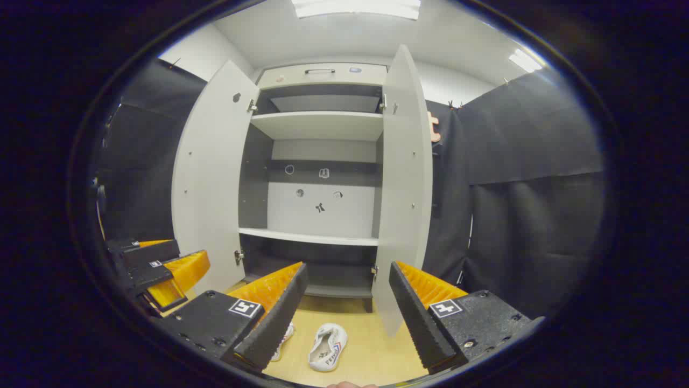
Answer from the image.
Locate the open grey shoe cabinet and estimate the distance from the camera (cm).
(317, 161), 78.4cm
please estimate depth for point (436, 219)
105.2cm
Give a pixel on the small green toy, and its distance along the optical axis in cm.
not in this picture
Is point (321, 310) more distant from the camera than 31cm?
yes
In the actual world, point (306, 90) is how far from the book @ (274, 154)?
not in the image
